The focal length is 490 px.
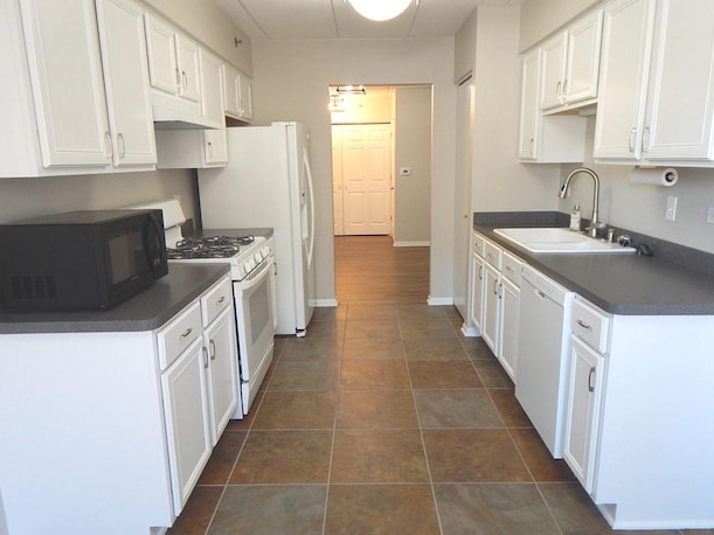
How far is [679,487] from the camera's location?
1.91 meters

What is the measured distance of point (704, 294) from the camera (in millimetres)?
1846

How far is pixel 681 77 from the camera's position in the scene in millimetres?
1861

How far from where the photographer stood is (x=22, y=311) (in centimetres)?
171

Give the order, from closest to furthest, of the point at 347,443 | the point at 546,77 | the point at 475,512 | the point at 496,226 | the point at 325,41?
the point at 475,512 → the point at 347,443 → the point at 546,77 → the point at 496,226 → the point at 325,41

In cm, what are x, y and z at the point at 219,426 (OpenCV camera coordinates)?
(-67, 78, 239)

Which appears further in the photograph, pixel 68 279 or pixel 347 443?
pixel 347 443

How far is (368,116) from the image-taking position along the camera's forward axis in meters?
8.90

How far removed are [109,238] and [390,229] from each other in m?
7.72

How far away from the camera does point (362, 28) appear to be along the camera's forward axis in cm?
416

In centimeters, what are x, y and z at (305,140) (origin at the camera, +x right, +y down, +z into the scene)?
(-44, -108, 415)

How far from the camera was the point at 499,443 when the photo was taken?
2530 millimetres

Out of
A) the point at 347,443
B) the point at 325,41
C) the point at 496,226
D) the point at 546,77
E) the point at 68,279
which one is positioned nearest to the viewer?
the point at 68,279

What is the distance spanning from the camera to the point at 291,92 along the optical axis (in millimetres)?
4569

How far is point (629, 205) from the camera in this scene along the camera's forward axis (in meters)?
2.83

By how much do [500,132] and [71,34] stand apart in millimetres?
2977

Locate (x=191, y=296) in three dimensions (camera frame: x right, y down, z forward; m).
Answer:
(-0.69, 0.12, 2.02)

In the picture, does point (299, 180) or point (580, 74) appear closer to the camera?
point (580, 74)

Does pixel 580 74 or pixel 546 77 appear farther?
pixel 546 77

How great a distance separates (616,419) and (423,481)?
88 centimetres

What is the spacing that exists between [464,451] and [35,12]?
8.23 ft

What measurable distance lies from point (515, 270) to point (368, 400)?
1.17 meters

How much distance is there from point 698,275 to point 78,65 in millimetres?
2661
